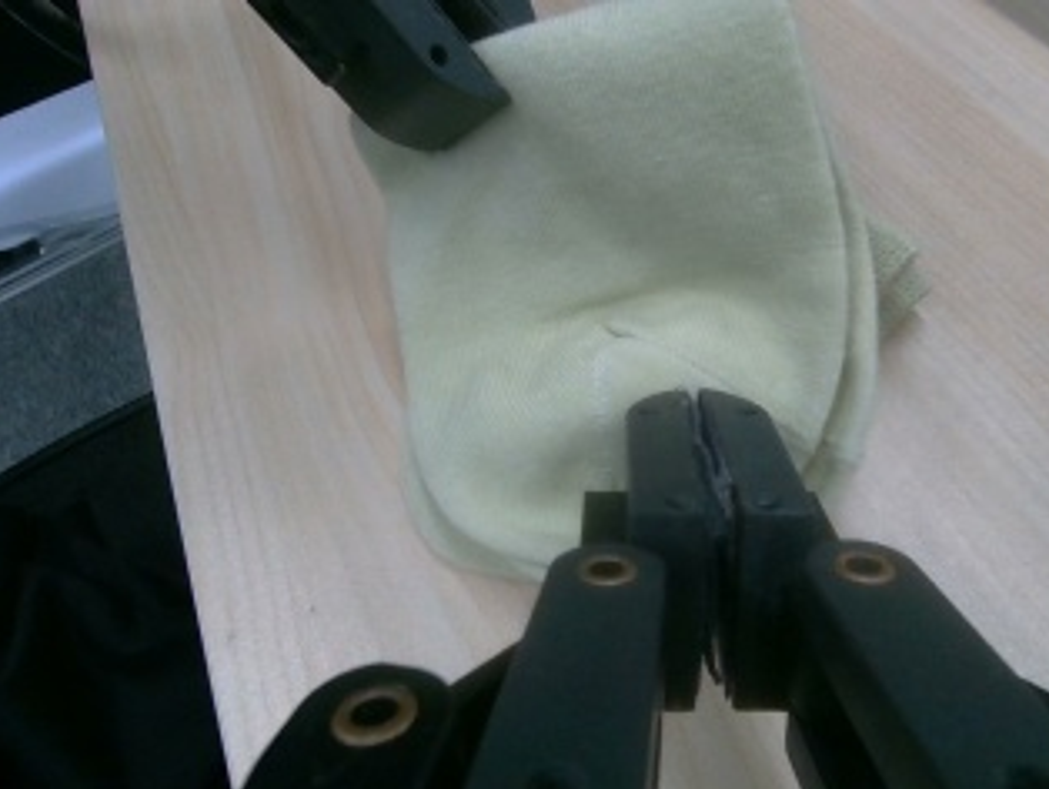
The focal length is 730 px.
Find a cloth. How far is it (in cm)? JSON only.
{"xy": [643, 252], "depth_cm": 10.5}
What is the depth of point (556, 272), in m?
0.109
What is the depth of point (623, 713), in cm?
4.9
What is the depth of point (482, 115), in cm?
11.2
